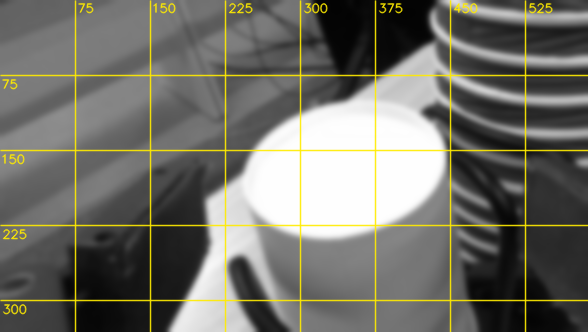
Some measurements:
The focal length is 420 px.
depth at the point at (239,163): 147.4 centimeters.
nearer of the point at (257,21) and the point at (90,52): The point at (90,52).
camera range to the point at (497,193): 10.7 centimeters.
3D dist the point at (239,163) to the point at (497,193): 138.8 centimeters.
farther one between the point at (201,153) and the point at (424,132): The point at (201,153).
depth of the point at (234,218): 32.9 centimeters.
